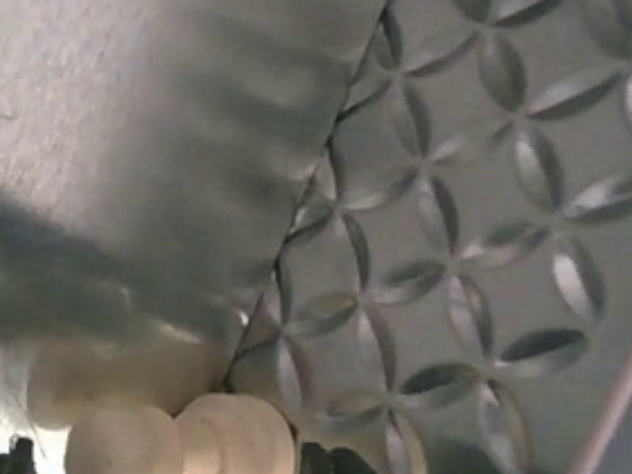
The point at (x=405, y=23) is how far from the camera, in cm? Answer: about 11.0 centimetres
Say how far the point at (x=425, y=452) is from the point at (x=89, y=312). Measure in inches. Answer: about 1.6 inches
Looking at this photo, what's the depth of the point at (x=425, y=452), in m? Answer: about 0.098 metres
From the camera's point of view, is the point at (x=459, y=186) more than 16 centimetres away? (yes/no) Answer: no
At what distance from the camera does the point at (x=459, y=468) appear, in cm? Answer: about 9.5 centimetres
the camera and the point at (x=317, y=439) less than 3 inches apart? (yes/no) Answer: no
